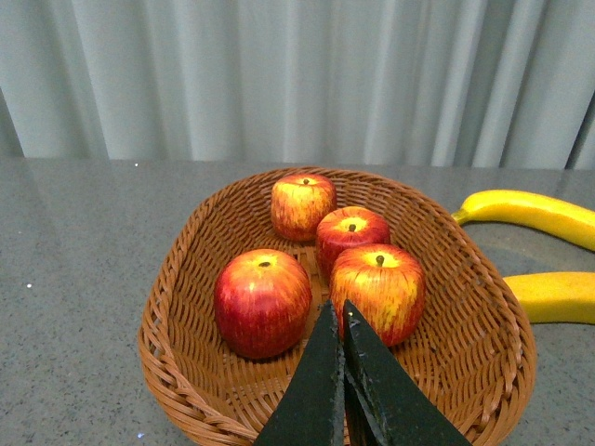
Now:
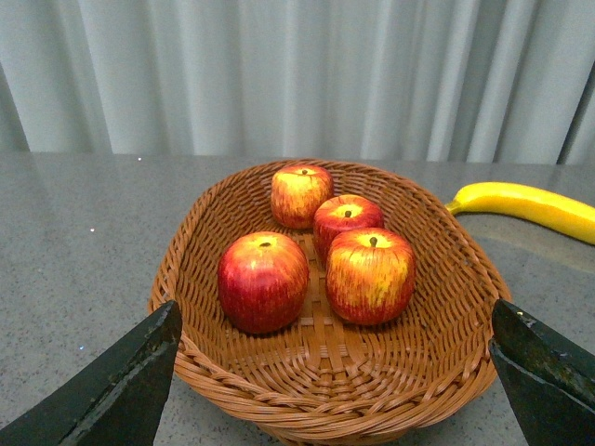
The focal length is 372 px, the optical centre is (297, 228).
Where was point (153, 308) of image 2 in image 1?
[144, 338]
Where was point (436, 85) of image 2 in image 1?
[441, 88]
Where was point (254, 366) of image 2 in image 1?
[253, 396]
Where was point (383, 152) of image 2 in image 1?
[387, 157]
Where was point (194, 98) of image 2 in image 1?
[192, 102]
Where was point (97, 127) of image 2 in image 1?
[93, 132]
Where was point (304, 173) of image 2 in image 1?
[305, 183]
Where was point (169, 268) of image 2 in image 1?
[162, 290]
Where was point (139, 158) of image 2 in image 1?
[136, 164]
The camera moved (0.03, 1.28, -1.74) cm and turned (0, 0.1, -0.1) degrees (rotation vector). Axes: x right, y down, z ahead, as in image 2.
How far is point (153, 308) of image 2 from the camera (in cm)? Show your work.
Match in image 1: (144, 338)
Lens distortion: small
Corrected for the turn = (144, 338) rotated by (0, -0.1, 0.1) degrees = (143, 338)
Shift in y = 338 - 308 = 30 px
Pixels from centre = 338 - 228 = 110 px
Depth = (focal length * move down - pixels from centre * move ahead) / shift = (372 * 1.28 - 110 * (-1.74)) / 30 = (476.16 - (-191.4)) / 30 = 667.56 / 30 = 22.3 cm
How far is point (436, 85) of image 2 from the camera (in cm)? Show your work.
Match in image 1: (441, 88)
Lens distortion: small
Corrected for the turn = (441, 88) rotated by (0, -0.1, 0.1) degrees = (440, 88)
Shift in x = 440 - 436 = 4 px, too small to triangulate
Depth by eye ≈ 63.8 cm
